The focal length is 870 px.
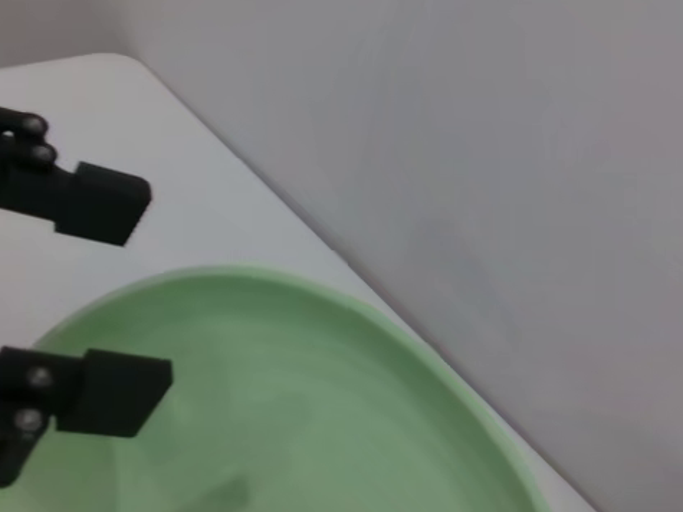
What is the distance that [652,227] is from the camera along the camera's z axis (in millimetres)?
362

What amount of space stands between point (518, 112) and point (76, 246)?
0.263 meters

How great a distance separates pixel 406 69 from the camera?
0.443 m

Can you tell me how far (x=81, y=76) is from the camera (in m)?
0.641

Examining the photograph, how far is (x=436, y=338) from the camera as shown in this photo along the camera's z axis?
1.660 ft

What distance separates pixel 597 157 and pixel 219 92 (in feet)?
0.987

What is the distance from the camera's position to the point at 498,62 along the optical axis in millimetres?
394

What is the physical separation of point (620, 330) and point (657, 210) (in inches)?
2.61

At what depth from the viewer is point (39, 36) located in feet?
2.537

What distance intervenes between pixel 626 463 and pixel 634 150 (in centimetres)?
16.5

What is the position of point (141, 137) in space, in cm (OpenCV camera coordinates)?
(-13.7, -8.2, 60.0)

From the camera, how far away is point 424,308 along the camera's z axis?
503mm

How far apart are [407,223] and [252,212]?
0.119 m

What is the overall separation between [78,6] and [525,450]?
489mm

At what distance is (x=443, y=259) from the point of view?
18.73 inches

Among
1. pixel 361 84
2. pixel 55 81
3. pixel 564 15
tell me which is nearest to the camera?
pixel 564 15

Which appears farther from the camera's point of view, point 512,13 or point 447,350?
point 447,350

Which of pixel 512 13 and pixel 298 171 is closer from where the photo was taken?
pixel 512 13

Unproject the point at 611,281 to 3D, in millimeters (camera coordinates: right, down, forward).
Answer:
(121, 11, 390)

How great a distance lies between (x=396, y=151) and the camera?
1.552ft

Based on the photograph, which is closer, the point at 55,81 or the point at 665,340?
the point at 665,340

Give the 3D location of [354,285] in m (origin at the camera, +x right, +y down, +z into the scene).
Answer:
(0.008, 0.018, 0.528)

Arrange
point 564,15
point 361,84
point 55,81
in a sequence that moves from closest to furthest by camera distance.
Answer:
point 564,15
point 361,84
point 55,81
